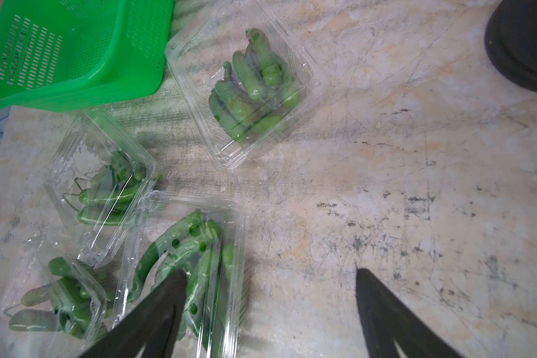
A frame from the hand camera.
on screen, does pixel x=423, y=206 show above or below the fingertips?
above
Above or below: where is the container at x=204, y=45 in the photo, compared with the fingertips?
above
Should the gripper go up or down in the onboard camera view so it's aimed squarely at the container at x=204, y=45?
up
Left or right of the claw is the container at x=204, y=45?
left
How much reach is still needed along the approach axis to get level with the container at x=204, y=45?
31.3 centimeters
